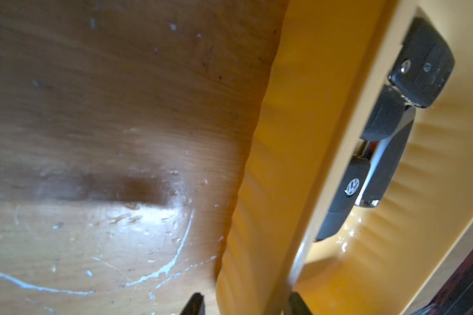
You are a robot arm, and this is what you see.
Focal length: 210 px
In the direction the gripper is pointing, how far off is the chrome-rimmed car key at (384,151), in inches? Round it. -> It's 3 in.
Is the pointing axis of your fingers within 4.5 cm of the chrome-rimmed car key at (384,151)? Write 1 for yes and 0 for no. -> 0
